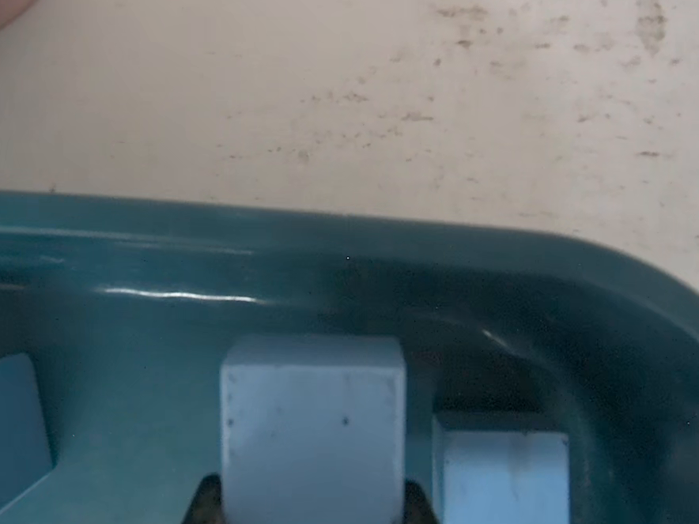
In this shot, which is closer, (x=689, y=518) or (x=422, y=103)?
(x=689, y=518)

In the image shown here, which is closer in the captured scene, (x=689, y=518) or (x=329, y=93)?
(x=689, y=518)

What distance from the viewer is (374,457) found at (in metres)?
0.082

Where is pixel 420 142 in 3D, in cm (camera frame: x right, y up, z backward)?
(1.8, 3.0, -14.0)

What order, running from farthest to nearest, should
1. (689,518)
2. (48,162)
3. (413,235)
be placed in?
(48,162), (689,518), (413,235)

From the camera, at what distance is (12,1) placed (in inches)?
4.95

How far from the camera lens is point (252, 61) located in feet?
0.449

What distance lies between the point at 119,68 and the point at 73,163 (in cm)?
2.7

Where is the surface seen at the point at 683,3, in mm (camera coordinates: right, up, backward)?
(90, 66, -144)

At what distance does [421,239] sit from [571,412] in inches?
3.33

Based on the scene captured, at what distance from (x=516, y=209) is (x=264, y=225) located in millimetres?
88

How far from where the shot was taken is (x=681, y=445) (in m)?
0.107

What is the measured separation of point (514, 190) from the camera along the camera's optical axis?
142 millimetres

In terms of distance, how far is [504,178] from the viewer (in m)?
0.142

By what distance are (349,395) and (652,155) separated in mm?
112

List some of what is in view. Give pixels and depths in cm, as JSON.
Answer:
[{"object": "blue bar", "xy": [309, 420], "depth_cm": 8.1}]

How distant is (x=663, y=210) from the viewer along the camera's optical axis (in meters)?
0.145

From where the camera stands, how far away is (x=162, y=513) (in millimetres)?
139
